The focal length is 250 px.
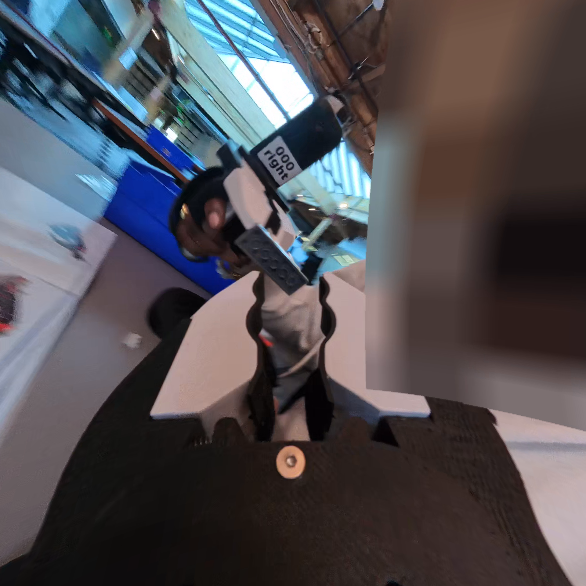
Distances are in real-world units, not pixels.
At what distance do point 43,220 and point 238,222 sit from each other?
0.24m

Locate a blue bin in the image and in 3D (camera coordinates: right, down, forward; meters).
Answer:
(149, 206), at (-0.226, -0.137, 0.387)

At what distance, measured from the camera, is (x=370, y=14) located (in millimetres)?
2745

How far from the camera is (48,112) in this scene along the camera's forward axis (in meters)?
3.26

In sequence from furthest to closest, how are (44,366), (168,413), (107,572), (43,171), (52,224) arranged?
1. (43,171)
2. (52,224)
3. (44,366)
4. (168,413)
5. (107,572)

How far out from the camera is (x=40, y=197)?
0.30 m

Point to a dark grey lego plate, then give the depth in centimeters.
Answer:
(273, 260), 14.1 centimeters

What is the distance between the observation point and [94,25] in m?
4.39

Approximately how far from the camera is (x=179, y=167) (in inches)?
68.24

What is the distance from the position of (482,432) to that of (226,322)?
0.263 feet

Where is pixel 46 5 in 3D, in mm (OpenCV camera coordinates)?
(-3854, -4499, 3845)

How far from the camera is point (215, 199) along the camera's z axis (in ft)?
0.58

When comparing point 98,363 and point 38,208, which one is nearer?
point 98,363

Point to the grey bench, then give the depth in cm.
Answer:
(46, 244), 24.2 cm

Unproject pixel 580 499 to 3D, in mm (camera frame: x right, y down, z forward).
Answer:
(219, 157, 187)

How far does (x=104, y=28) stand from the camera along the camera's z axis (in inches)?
177.36

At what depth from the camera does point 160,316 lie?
260mm

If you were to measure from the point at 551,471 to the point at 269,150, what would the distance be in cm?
37.3

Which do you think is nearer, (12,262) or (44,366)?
(44,366)

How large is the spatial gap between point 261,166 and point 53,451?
0.26 meters
